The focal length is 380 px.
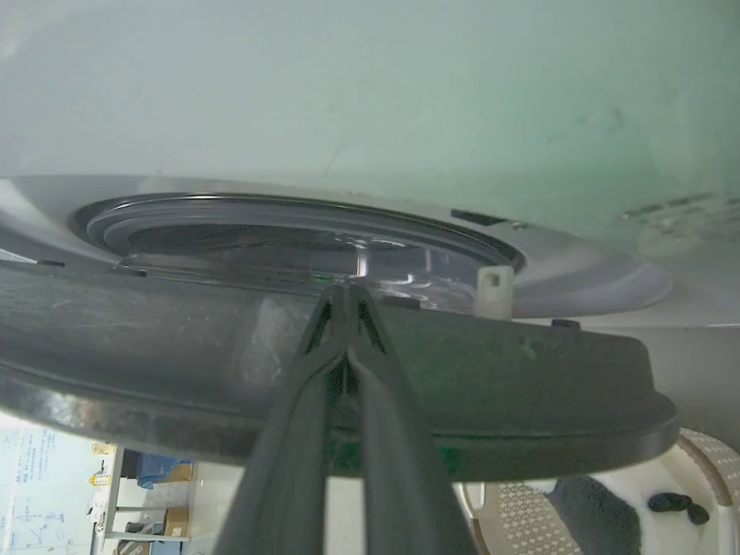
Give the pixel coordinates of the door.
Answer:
[115, 371]

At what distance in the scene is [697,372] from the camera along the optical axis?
475 millimetres

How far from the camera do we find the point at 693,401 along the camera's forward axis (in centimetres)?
47.4

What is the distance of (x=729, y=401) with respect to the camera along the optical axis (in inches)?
17.49

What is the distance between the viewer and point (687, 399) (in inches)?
18.80

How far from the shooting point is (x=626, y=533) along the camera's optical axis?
0.406 m

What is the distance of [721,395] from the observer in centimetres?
45.2

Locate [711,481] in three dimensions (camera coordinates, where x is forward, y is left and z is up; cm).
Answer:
(33.5, -29.5, -17.6)

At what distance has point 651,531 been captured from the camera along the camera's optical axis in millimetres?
389

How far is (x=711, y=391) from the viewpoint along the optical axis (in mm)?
461

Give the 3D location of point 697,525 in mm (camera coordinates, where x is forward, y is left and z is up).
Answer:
(388, -330, -250)
